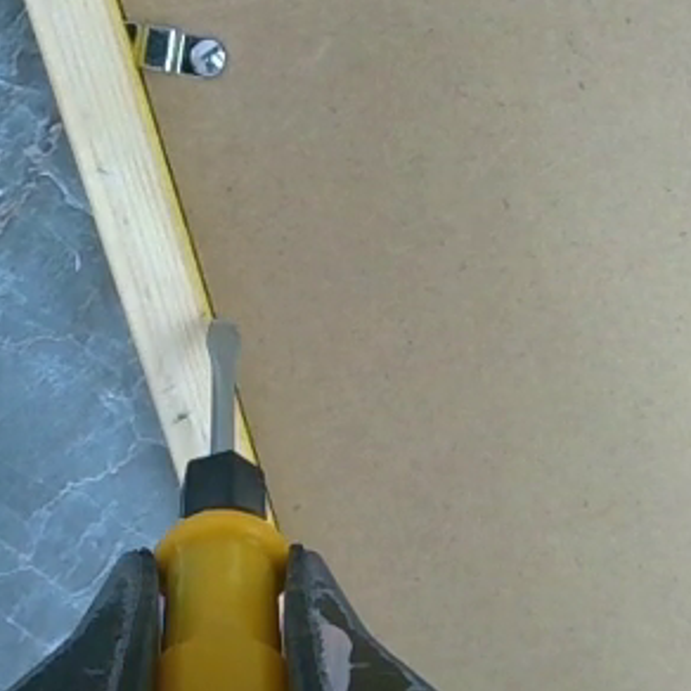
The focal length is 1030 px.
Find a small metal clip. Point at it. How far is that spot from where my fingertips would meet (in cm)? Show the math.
Where the fingertips would meet: at (225, 576), depth ~ 14.9 cm
Small metal clip: at (176, 53), depth ~ 19.3 cm
Ahead = object depth - fingertip depth = 19.3 - 14.9 = 4.4 cm
Right of the fingertips ~ -1.0 cm
Down from the fingertips ~ -9.3 cm
Distance = sqrt(ahead**2 + right**2 + down**2) = sqrt(4.4**2 + (-1.0)**2 + (-9.3)**2) = 10.3 cm
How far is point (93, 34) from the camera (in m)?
0.185
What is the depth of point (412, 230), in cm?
20.1
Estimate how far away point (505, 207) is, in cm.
19.9
